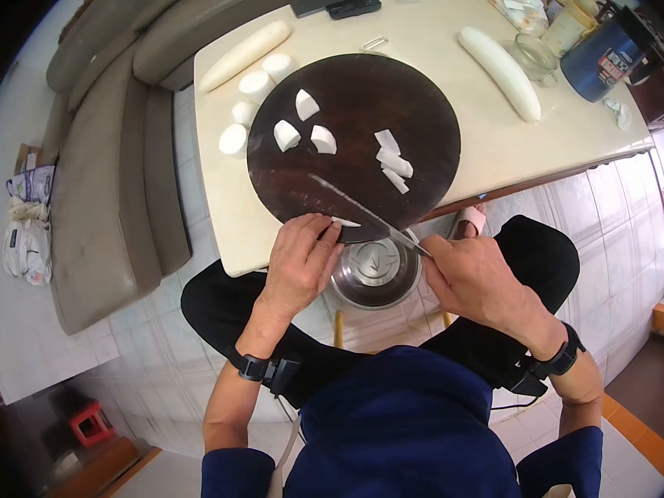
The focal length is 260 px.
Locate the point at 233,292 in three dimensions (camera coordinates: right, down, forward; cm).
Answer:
(-18.6, 7.9, 45.3)

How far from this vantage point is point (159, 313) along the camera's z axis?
1.050 metres

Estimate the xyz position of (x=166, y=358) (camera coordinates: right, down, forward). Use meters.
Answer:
(-0.901, 0.568, 1.067)

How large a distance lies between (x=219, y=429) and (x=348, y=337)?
64.9cm

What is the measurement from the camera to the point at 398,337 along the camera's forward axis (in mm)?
817

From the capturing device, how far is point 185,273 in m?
1.015

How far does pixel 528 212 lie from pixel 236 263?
955 millimetres

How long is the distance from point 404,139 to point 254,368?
0.371 metres

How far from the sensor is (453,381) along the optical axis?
12.19 inches

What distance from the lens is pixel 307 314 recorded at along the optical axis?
33.14 inches

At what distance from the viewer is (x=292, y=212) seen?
345 mm

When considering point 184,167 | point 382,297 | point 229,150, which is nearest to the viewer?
point 229,150

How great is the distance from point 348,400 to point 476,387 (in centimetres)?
20.4

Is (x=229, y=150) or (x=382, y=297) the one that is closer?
(x=229, y=150)

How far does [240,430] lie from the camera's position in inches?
11.35

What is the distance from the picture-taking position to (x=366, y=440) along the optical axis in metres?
0.220

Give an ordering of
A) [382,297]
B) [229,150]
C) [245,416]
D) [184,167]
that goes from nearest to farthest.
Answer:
[245,416] → [229,150] → [382,297] → [184,167]

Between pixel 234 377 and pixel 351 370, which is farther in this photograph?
pixel 351 370

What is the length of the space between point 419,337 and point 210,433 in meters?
0.719

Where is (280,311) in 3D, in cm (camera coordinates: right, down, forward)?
(-6.6, 7.9, 31.8)

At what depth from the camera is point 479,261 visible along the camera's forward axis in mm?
197

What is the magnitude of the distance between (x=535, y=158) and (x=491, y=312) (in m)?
0.330
